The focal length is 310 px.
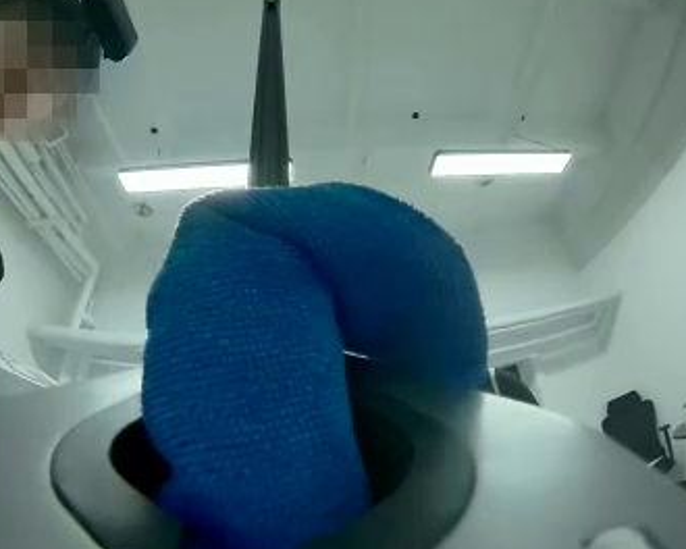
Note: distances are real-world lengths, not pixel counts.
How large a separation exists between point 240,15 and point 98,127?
125.9 cm

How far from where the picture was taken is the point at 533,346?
2633 mm

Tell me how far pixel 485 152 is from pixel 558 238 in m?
1.741

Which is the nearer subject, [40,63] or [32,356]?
[40,63]

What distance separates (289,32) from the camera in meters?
1.397

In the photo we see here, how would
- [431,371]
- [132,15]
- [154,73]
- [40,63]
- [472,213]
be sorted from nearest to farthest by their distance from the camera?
[431,371] < [40,63] < [132,15] < [154,73] < [472,213]

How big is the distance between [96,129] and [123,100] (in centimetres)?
30.5

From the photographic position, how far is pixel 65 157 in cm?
152.3

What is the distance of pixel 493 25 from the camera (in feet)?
4.950

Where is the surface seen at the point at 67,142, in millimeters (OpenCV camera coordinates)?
(-1981, -867, 1579)

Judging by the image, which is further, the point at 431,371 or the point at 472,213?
the point at 472,213

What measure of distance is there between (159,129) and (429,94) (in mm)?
1915

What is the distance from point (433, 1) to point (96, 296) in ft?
10.659

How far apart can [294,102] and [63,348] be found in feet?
8.270

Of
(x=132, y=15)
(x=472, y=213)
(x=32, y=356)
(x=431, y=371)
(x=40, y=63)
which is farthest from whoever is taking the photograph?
(x=472, y=213)

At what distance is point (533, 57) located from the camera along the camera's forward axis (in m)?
1.707

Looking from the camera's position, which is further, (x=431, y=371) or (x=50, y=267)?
(x=50, y=267)

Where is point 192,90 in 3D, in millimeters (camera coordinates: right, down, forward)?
(-928, -1134, 1576)

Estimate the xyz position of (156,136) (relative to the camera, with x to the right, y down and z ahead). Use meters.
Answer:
(-1.306, -0.941, 1.803)

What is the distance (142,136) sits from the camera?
177.8 centimetres

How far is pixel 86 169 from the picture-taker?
68.53 inches

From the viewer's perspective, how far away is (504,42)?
1.607 metres

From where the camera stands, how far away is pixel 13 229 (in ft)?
4.898
